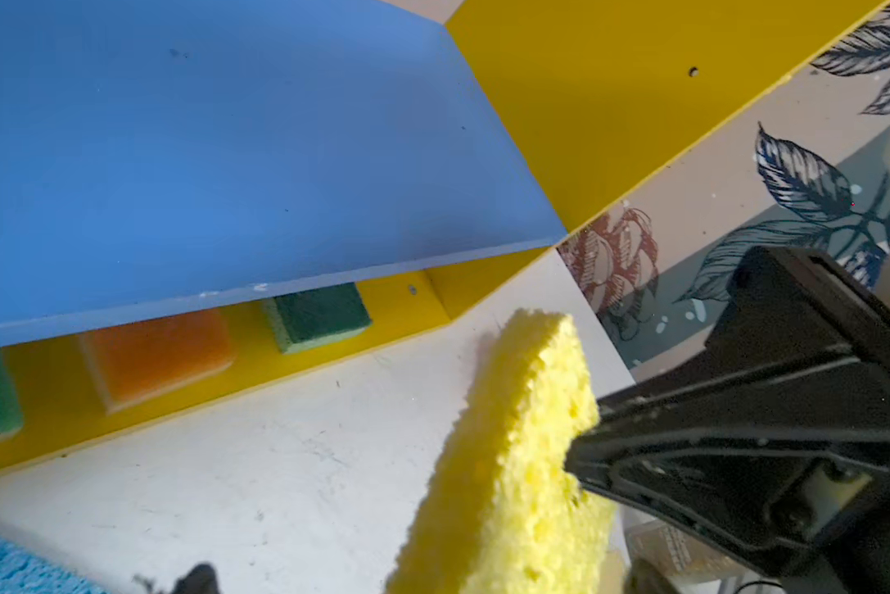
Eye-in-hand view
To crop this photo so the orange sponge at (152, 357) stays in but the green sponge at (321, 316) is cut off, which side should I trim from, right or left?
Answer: right
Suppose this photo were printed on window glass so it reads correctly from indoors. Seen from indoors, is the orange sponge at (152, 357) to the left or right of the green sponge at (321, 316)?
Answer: left
